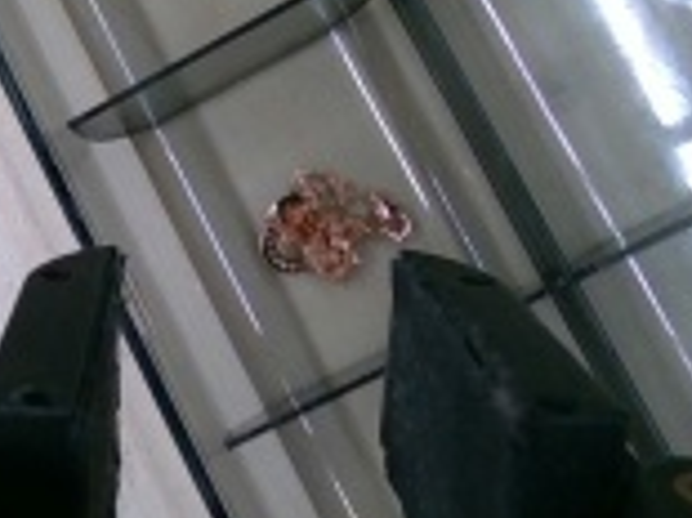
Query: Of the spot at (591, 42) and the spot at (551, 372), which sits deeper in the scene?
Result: the spot at (591, 42)
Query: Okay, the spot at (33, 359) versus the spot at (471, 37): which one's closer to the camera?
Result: the spot at (33, 359)
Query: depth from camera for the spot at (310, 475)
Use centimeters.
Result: 18.1 centimetres
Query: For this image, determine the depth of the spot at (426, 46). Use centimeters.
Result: 18.2 centimetres
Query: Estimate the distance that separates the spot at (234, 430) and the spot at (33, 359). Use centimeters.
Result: 10.7 centimetres
